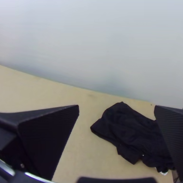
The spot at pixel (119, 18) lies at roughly 0.435 m from the camera.
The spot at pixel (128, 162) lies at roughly 0.314 m from the camera.
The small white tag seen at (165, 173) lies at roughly 0.264 m from the camera.
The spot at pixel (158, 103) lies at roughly 0.647 m from the camera.
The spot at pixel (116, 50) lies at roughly 0.517 m from the camera.
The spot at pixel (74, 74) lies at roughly 0.629 m from the camera.
